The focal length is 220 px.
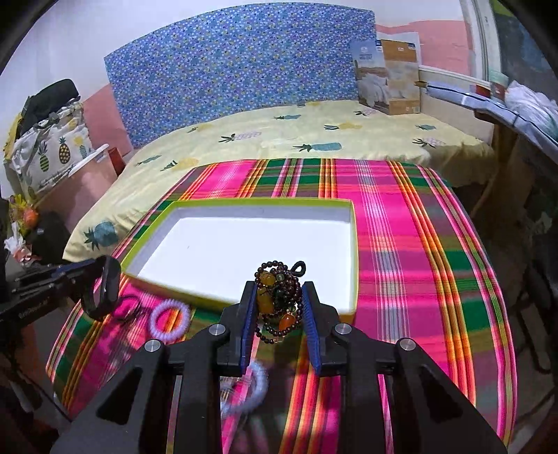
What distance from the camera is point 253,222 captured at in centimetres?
29.8

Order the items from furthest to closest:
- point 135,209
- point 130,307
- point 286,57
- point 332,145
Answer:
point 286,57, point 332,145, point 135,209, point 130,307

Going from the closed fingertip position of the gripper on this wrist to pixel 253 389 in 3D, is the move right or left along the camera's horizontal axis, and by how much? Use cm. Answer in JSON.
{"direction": "left", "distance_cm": 2.0}

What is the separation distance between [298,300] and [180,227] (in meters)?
0.265

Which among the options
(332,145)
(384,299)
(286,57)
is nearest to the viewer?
(384,299)

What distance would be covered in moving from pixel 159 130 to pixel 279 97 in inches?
34.04

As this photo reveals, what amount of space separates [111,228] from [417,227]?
784 mm

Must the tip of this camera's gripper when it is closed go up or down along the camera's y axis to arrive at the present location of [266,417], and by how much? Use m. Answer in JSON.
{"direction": "down", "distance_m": 0.105}

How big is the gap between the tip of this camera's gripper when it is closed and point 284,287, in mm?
14

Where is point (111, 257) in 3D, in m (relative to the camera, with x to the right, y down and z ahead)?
(-0.151, 0.021, 0.151)

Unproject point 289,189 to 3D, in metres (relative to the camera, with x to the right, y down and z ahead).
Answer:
(0.020, -0.076, 0.356)

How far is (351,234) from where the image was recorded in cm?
25.3

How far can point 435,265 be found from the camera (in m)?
0.198

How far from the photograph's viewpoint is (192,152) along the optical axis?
2.812 ft

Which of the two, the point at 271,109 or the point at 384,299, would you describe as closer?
the point at 384,299

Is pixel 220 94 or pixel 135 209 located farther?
pixel 220 94

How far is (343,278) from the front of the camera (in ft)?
0.690

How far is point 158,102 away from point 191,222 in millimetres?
1341

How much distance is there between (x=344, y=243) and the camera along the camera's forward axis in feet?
0.803

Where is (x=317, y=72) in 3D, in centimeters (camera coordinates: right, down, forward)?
(27.3, -111.9, 115.8)

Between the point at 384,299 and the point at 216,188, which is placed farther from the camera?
the point at 216,188

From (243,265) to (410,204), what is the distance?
0.849 ft

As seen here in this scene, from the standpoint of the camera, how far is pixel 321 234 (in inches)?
10.28

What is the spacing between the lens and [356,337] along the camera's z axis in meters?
0.068

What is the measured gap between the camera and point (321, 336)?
72 mm

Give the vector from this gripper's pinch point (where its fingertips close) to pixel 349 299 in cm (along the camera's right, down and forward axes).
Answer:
(6.8, 2.5, 6.1)

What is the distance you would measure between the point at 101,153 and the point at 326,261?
1.276 metres
